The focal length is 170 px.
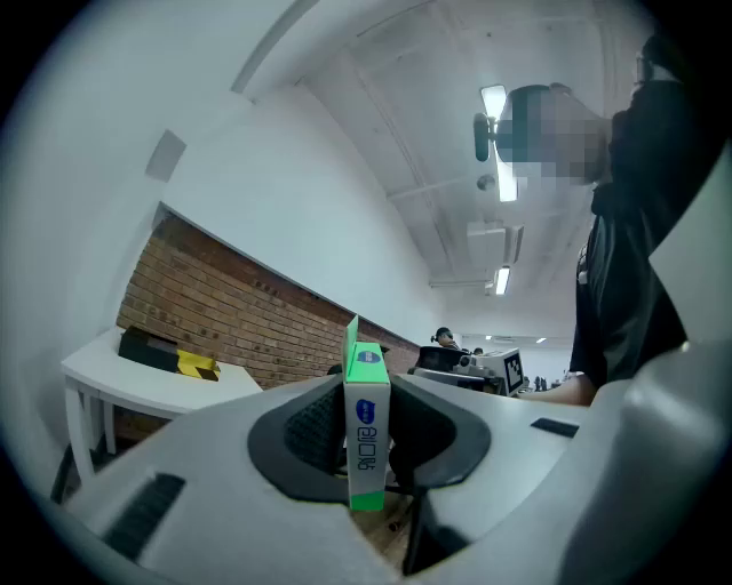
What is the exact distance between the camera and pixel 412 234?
2.94 m

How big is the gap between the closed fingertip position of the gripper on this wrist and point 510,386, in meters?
0.24

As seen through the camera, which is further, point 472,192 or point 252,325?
point 472,192

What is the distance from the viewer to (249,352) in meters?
1.01

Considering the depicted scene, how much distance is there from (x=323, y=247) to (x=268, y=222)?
1.591 ft

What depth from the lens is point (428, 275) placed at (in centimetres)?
365.3

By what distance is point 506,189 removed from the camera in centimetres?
150.8

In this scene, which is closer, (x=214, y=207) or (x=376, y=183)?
(x=214, y=207)

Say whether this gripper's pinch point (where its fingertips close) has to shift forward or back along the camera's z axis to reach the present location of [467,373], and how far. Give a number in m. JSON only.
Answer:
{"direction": "forward", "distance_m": 0.133}

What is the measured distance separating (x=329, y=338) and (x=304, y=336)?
28.6 cm

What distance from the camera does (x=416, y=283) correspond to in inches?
120.63

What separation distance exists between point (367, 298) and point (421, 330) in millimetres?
1858

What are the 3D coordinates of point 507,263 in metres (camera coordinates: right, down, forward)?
(2.431, -0.431, 2.451)

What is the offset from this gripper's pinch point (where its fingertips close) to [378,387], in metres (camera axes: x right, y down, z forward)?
(0.000, 0.002, -0.021)

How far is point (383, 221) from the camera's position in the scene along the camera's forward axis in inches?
86.61

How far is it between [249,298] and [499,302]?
4.96m

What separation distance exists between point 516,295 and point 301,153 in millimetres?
5024

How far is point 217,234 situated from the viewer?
0.77m

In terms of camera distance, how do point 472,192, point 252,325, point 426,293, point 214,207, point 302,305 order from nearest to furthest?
point 214,207
point 252,325
point 302,305
point 472,192
point 426,293

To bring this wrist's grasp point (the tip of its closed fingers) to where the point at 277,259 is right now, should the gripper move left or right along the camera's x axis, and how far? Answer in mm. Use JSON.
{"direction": "left", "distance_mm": 585}

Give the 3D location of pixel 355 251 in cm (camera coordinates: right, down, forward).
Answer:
(-9.4, -37.0, 171.8)

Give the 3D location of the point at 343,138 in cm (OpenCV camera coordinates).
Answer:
(-23.4, -169.3, 158.7)

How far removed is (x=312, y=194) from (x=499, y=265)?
9.785 feet

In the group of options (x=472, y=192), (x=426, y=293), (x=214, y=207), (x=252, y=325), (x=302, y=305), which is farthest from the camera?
(x=426, y=293)

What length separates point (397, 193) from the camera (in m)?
2.26

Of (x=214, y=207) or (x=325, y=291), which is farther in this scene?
(x=325, y=291)

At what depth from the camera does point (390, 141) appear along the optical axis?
63.82 inches
